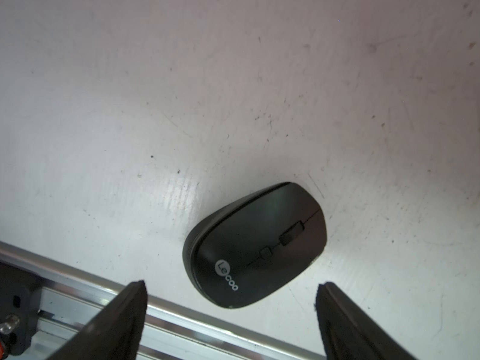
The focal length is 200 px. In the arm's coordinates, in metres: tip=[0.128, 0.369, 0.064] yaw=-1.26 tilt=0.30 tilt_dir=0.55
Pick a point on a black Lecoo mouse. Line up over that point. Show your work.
Black Lecoo mouse: pixel (256, 247)
Spot straight below the gripper: (241, 255)
Gap right in the image ≈ 0.009 m
Gap up in the image ≈ 0.005 m
Image right, in the arm's axes = (cos(yaw), sin(yaw)) = (cos(-1.26), sin(-1.26)) = (0.306, -0.952)
Image up, in the arm's axes = (-sin(yaw), cos(yaw)) = (0.952, 0.306)
Move = gap right * image right + gap up * image up = 0.009 * (0.306, -0.952) + 0.005 * (0.952, 0.306) = (0.008, -0.007) m
Goal = tip + move = (0.128, 0.369) + (0.008, -0.007) = (0.136, 0.362) m
Length of the move = sqrt(0.008^2 + (-0.007)^2) = 0.011 m
Lined up already (within 0.02 m)? 0.011 < 0.02, so yes
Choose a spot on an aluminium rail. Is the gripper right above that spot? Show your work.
Aluminium rail: pixel (175, 315)
Spot straight below the gripper: (241, 255)
Gap right in the image ≈ -0.054 m
Gap up in the image ≈ -0.064 m
Image right, in the arm's axes = (cos(yaw), sin(yaw)) = (cos(-1.26), sin(-1.26)) = (0.306, -0.952)
Image up, in the arm's axes = (-sin(yaw), cos(yaw)) = (0.952, 0.306)
Move = gap right * image right + gap up * image up = -0.054 * (0.306, -0.952) + (-0.064) * (0.952, 0.306) = (-0.077, 0.032) m
Goal = tip + move = (0.128, 0.369) + (-0.077, 0.032) = (0.051, 0.401) m
Length of the move = sqrt((-0.077)^2 + 0.032^2) = 0.083 m
Lined up (within 0.02 m)? 0.083 >= 0.02, so no
